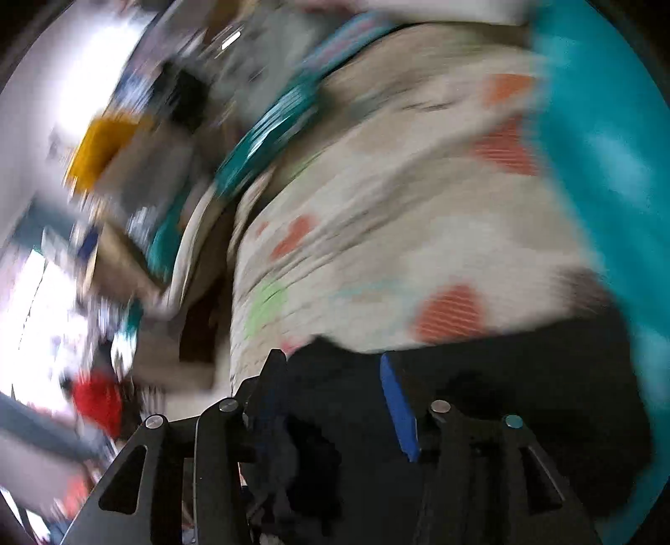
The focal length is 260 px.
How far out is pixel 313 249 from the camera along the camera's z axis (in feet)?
0.944

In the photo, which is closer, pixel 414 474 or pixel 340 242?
pixel 414 474

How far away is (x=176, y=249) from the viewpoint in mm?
631

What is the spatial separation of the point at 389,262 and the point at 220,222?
1.574 feet

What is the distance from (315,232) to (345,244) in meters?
0.049

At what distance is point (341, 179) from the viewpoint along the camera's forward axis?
0.299m

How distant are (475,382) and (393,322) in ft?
0.272

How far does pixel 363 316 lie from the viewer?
0.215 m

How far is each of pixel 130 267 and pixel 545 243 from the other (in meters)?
0.977

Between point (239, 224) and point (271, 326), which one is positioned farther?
point (239, 224)

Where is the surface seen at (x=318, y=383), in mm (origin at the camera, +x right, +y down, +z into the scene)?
(-11, 79, 207)

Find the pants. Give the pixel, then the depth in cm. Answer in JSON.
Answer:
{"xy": [524, 377], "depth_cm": 10.1}

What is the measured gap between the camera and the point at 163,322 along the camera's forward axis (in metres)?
1.079

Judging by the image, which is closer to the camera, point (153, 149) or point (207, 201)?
point (207, 201)

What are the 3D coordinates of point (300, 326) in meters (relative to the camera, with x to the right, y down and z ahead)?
(-0.032, 0.038, 0.261)

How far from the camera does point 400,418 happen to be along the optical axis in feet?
0.262

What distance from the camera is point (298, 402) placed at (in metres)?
0.207

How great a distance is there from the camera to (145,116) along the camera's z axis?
650 mm
